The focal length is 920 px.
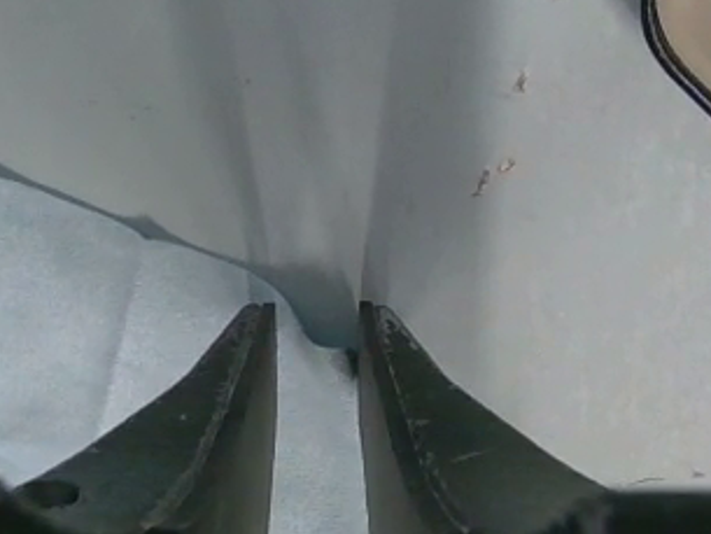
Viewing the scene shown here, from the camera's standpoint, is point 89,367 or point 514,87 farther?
point 89,367

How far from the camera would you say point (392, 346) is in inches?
4.86

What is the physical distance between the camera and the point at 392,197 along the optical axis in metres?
0.14

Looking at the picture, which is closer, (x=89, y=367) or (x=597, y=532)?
(x=597, y=532)

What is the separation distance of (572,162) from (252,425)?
0.06 m

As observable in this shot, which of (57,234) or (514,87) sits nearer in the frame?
(514,87)

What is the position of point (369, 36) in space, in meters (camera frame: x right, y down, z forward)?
(0.002, -0.034, 0.133)

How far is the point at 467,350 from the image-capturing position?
0.510ft

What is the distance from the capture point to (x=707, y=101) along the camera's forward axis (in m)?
0.13

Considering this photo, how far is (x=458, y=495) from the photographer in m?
0.08

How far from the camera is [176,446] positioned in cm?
9.0

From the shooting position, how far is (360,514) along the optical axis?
0.582 feet

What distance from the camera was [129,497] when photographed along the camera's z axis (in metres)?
0.08

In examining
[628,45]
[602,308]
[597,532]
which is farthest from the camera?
[602,308]

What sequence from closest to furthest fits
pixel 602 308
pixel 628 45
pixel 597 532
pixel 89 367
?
pixel 597 532 < pixel 628 45 < pixel 602 308 < pixel 89 367

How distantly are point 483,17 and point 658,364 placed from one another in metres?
0.06

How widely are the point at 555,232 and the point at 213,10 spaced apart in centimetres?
6.2

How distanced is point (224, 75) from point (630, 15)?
0.06m

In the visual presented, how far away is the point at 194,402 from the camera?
10.2 cm

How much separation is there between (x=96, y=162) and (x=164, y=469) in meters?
0.08

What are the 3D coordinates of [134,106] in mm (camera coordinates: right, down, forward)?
(-36, -26, 145)

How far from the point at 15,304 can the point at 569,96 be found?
106mm

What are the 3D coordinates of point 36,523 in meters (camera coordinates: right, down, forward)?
(-0.014, 0.011, 0.040)
